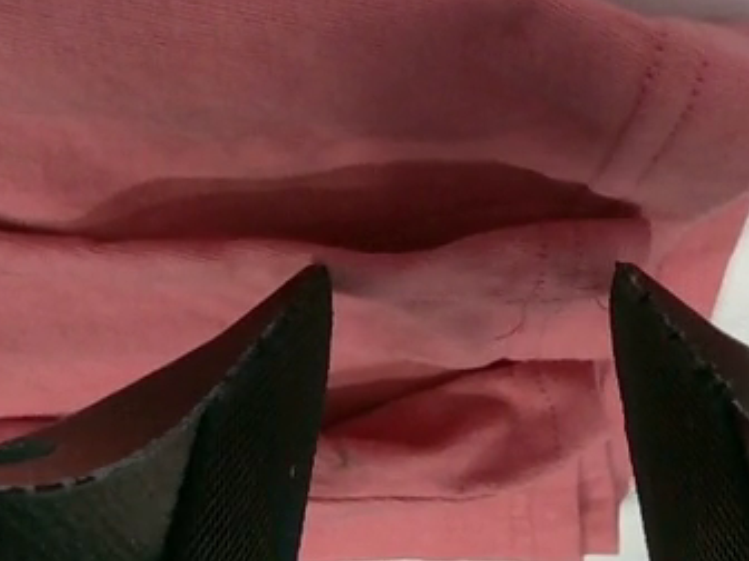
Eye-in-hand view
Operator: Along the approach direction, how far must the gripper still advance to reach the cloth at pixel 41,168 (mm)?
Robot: 9 mm
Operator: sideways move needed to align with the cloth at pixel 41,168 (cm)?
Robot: Left: 7.1 cm
